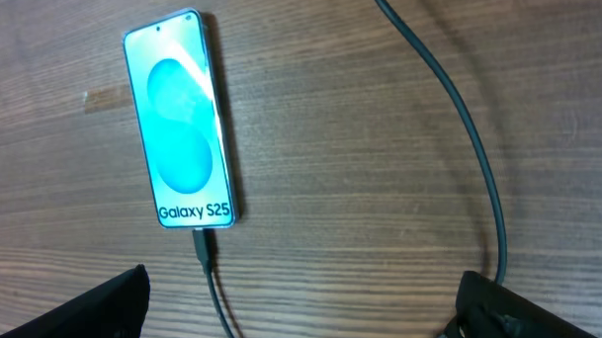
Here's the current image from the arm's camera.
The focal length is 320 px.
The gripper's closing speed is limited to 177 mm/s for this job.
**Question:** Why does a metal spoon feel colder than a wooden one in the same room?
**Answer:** Metal conducts heat away from the hand faster than wood does.

**Question:** Pick the farther one: point (324, 269) or point (11, 296).
**Answer:** point (11, 296)

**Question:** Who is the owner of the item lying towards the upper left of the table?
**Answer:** The photo cannot tell.

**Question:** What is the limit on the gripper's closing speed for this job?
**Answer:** 177 mm/s.

**Question:** I'm checking: point (486, 327) further than 4.9 centimeters from the camera? Return a boolean.
**Answer:** true

**Question:** What's the distance from my viewpoint to point (99, 6)? Use cm.
**Answer:** 24.2

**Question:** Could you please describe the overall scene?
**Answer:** The view looks down on a brown wooden surface with visible grain. A device with a bright blue face lies towards the upper left with a dark cord at its lower end, and another dark cord curves down the right side. Black gripper fingers appear at the lower edges.

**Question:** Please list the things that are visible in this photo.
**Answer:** A phone-like device, dark cables, a wooden surface and parts of a black gripper are visible.

**Question:** Is it the case that the phone at (181, 125) lies farther from the camera than point (527, 332)? Return a boolean.
**Answer:** true

